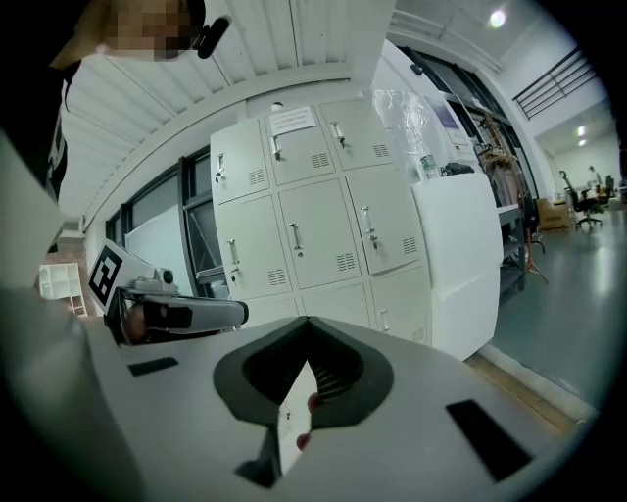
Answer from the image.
What's the z-distance of the lockers at [304, 226] from the camera, in metres?
Answer: About 0.597 metres
Estimate the camera's range to the point at [345, 203]. (in metres)
Answer: About 0.590 metres
